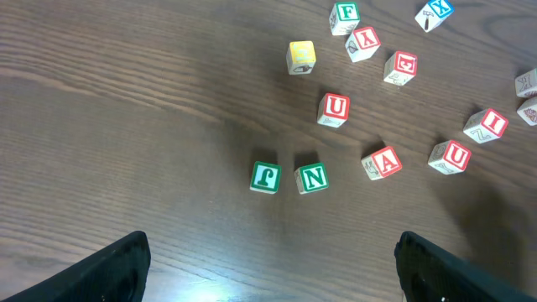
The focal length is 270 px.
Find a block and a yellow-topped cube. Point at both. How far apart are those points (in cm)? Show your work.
Block: pixel (487, 124), depth ~ 34.4 cm
Yellow-topped cube: pixel (300, 58), depth ~ 34.2 cm
Difference in the image plane ~ 25.3 cm
Depth difference = 34.4 - 34.2 = 0.2 cm
Straight-line distance = sqrt(difference in the image plane**2 + depth difference**2) = sqrt(25.3**2 + 0.2**2) = 25.3 cm
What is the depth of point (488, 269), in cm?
33.4
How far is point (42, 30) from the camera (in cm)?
35.0
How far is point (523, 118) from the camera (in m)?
0.385
